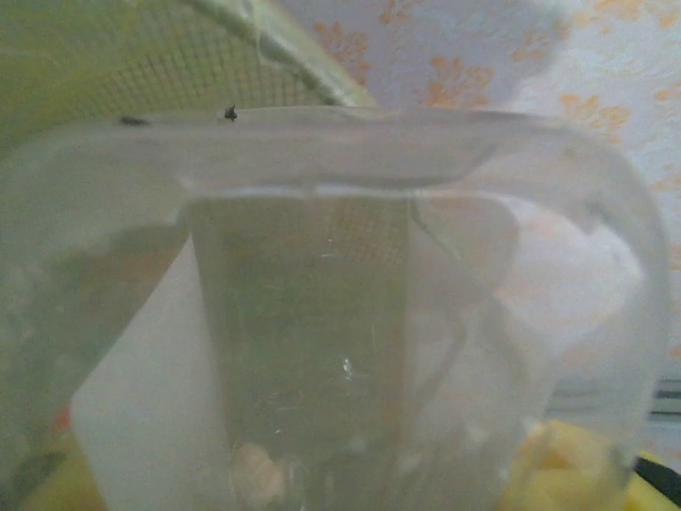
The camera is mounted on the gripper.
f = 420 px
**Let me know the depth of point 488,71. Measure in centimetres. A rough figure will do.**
around 29 cm

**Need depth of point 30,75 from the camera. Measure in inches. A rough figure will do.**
around 4 in

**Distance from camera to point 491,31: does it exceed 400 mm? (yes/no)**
no

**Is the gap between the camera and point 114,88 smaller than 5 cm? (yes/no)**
no

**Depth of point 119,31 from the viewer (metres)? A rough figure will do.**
around 0.10 m

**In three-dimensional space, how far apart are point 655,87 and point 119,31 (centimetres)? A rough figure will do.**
around 30 cm

